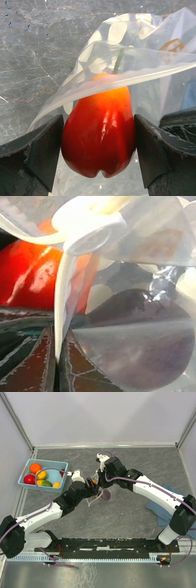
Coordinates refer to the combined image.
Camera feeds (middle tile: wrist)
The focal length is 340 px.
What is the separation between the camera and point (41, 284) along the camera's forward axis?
167mm

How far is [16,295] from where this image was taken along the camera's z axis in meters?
0.169

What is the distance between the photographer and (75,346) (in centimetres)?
11.9

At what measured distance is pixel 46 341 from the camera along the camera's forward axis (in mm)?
124

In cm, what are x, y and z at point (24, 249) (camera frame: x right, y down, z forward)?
(-3.9, -2.4, 17.8)

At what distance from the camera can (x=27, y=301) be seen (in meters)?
0.168

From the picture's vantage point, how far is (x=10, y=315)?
14.1cm

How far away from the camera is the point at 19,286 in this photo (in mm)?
169

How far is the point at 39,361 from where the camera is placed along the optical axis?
10.3 cm

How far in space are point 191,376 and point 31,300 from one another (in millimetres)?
206

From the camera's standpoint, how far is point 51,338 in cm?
12.8

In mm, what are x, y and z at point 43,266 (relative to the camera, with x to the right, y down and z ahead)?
(-27, -13, 167)

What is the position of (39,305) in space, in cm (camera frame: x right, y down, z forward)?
(-2.9, 0.6, 16.8)
